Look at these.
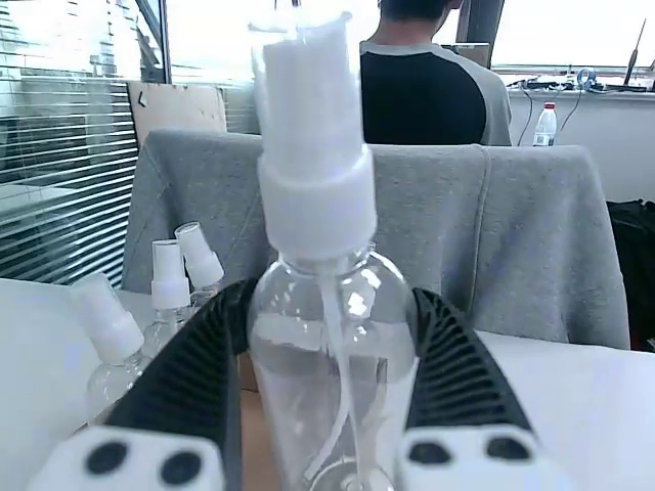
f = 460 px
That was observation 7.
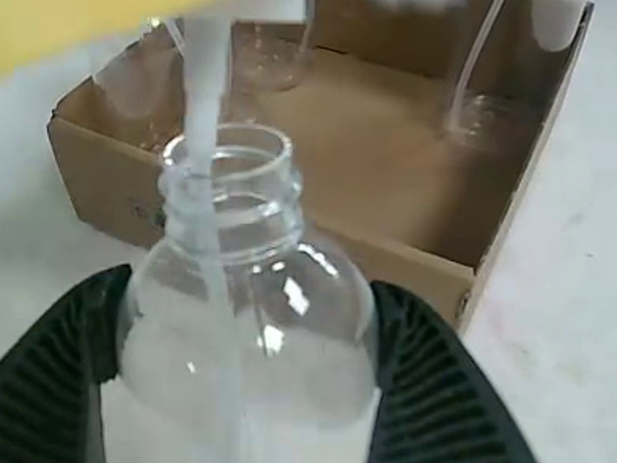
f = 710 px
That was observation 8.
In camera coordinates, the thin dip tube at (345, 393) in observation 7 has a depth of 0.12 m.
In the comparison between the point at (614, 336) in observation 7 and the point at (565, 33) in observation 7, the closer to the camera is the point at (614, 336) in observation 7.
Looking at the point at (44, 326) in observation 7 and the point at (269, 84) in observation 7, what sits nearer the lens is the point at (269, 84) in observation 7.
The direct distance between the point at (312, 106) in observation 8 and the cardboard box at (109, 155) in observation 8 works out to 0.14 m.
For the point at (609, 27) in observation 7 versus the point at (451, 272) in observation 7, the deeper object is the point at (609, 27) in observation 7.
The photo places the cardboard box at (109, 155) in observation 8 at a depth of 0.25 m.
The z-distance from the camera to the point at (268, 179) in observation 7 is 0.10 m.
